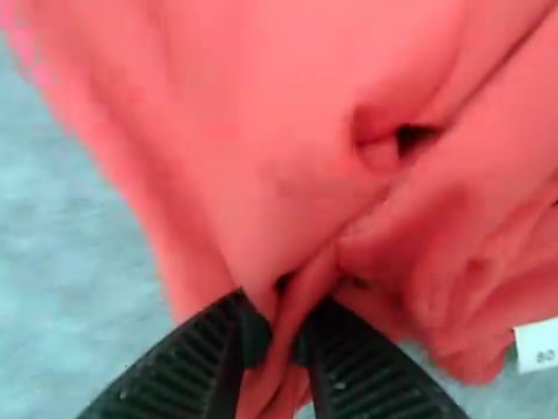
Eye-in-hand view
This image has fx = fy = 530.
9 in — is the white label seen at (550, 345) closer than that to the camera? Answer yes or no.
yes

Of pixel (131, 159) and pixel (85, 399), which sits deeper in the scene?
pixel (85, 399)

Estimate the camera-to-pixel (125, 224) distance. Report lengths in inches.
5

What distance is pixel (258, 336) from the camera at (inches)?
5

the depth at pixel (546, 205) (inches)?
4

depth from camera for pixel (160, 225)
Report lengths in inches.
5

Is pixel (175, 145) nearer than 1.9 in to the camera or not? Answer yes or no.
no

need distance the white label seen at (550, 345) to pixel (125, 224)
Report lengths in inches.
4

